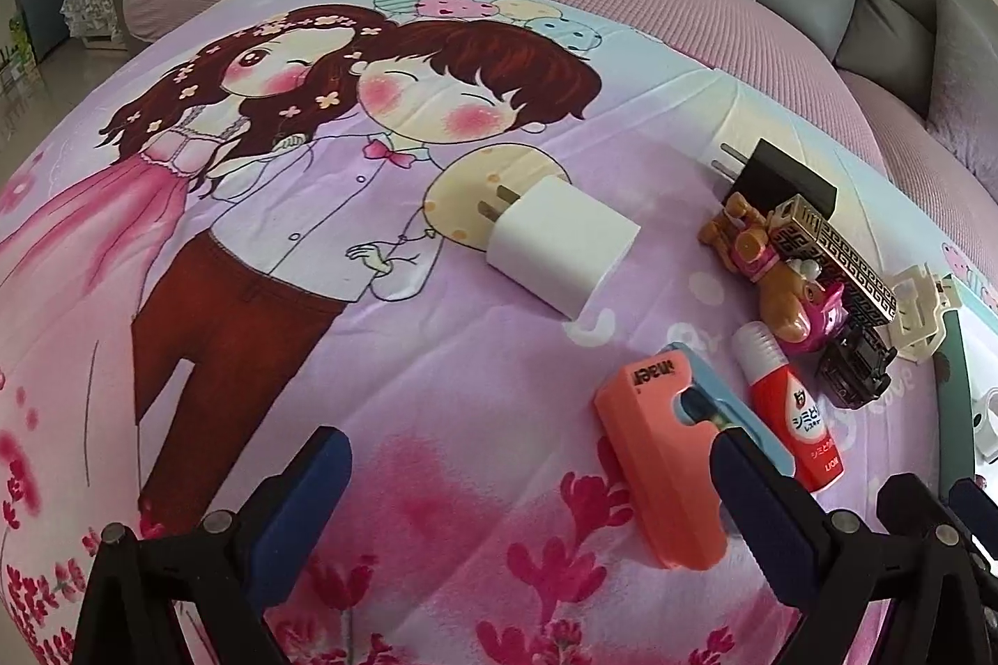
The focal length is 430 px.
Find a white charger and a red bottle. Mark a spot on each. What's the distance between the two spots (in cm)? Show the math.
White charger: pixel (562, 255), depth ≈ 14.2 cm
Red bottle: pixel (795, 416), depth ≈ 13.6 cm
Offset in the image plane ≈ 10.7 cm
Depth offset = 14.2 − 13.6 = 0.6 cm
Total distance = √(offset in the image plane² + depth offset²) = √(10.7² + 0.6²) = 10.7 cm
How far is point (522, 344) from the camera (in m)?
0.15
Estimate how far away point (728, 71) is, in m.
0.33
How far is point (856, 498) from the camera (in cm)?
13.6
